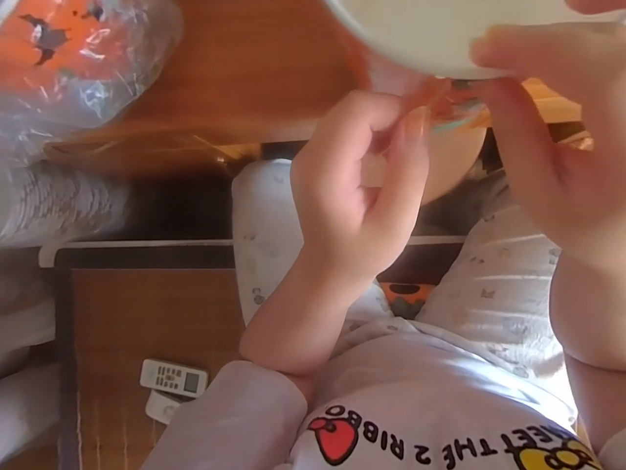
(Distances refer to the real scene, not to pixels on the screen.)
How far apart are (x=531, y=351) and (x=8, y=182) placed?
821 millimetres

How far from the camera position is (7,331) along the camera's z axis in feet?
2.181

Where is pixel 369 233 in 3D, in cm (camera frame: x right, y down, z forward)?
(3.0, -0.1, 18.4)

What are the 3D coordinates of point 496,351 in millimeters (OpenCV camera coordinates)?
(243, 154, 457)

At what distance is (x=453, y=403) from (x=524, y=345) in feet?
0.637

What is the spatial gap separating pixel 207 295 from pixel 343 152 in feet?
1.914

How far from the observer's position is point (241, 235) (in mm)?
544

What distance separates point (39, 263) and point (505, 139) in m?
0.863

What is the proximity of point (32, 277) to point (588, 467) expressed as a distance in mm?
917

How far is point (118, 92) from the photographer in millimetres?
277

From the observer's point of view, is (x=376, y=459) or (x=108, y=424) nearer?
(x=376, y=459)

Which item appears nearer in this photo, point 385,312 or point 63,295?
point 385,312

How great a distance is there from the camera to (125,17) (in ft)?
0.843

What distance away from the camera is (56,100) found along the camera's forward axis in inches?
9.98

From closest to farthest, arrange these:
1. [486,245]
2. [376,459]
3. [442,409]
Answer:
1. [376,459]
2. [442,409]
3. [486,245]

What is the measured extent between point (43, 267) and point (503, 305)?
0.847 meters

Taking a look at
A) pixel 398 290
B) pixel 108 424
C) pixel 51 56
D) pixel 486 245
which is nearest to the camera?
pixel 51 56

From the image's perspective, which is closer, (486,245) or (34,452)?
(486,245)

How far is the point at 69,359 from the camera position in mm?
716

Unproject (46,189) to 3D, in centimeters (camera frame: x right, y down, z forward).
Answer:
(-46.3, -7.9, 59.7)

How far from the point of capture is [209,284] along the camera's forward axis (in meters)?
0.680

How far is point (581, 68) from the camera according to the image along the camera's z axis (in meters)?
0.110

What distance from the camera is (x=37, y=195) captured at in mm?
580
